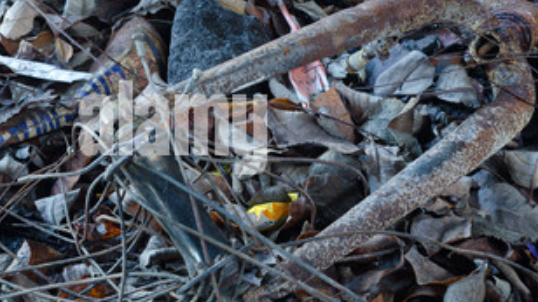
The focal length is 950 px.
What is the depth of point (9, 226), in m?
0.672
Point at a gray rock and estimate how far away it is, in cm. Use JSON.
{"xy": [208, 35], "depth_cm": 72.9}
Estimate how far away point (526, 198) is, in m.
0.639
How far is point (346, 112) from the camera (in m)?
0.697
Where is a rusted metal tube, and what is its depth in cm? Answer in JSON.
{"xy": [446, 151], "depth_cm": 61.7}
